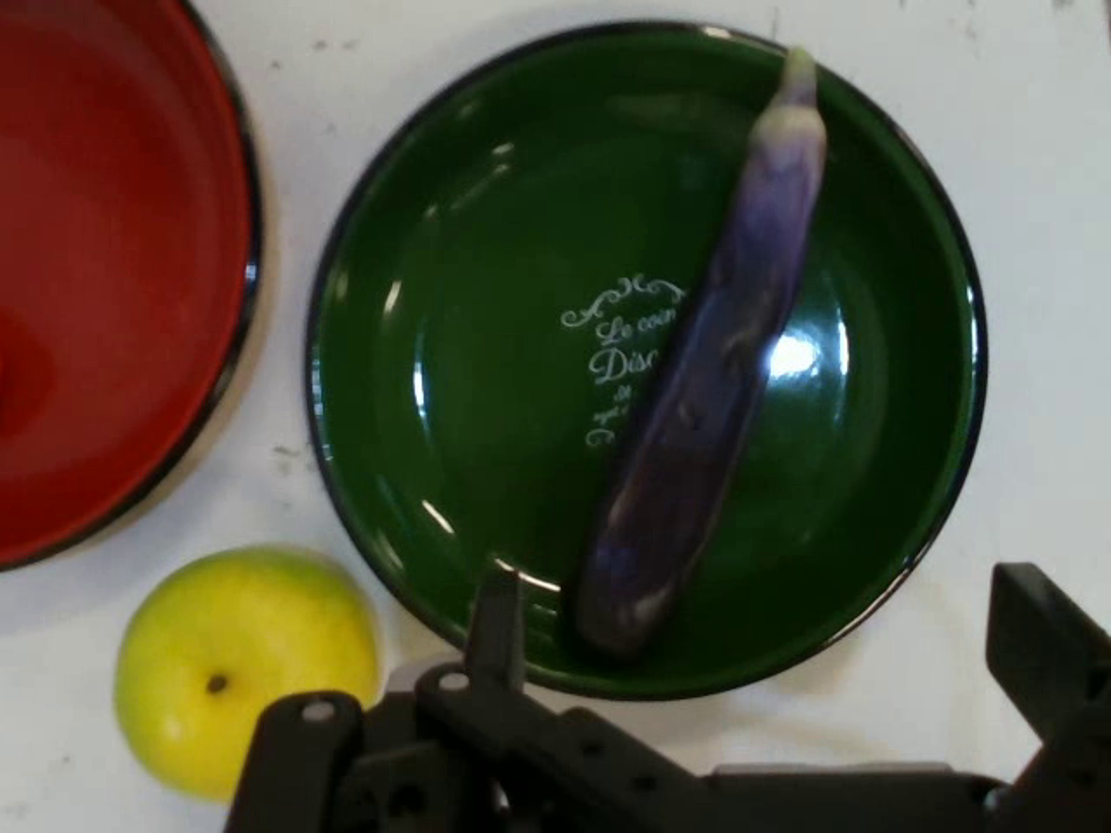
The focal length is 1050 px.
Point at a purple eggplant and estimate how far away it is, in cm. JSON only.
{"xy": [703, 384], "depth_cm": 33.8}
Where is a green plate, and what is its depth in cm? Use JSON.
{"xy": [471, 365], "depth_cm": 38.3}
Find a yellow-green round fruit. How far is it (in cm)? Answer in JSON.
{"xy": [245, 663], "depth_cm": 32.7}
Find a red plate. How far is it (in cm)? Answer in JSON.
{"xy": [105, 261], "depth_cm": 39.6}
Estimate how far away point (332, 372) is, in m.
0.367
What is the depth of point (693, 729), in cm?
37.4
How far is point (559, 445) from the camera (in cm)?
37.9
